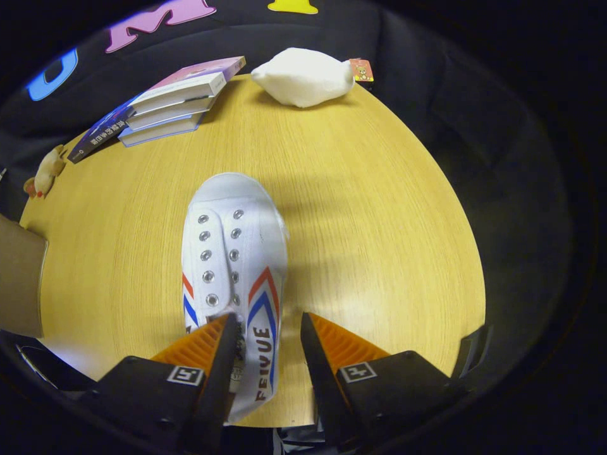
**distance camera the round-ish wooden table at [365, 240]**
Roughly 20.3 cm

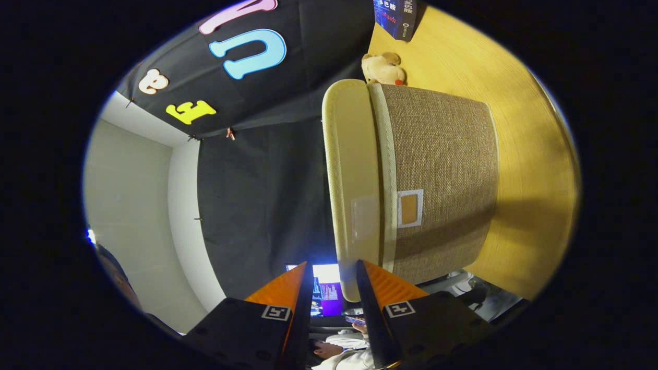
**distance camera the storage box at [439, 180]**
Roughly 11.8 cm

